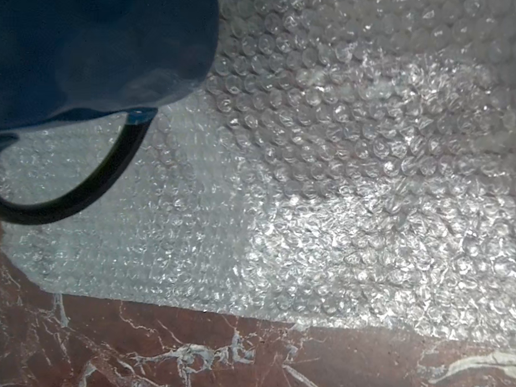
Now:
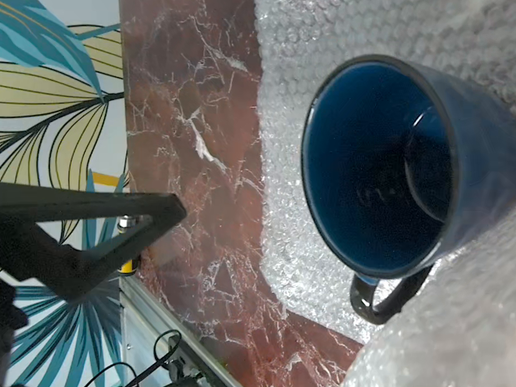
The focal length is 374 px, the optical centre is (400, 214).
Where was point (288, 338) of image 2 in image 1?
[74, 348]
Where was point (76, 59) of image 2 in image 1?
out of view
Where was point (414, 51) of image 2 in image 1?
out of view
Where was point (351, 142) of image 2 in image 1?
hidden
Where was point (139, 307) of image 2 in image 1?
out of view
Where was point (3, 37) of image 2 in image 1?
out of view
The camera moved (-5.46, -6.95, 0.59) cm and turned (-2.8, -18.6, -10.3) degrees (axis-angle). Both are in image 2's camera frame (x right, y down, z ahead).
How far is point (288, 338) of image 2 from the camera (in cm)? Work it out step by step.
Match in image 1: (74, 348)
Lens distortion: small, but non-square pixels can throw off triangulation
Estimated depth ≈ 37.4 cm
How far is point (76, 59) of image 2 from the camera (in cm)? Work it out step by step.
Match in image 1: out of view, so can't triangulate
Estimated depth ≈ 53.1 cm
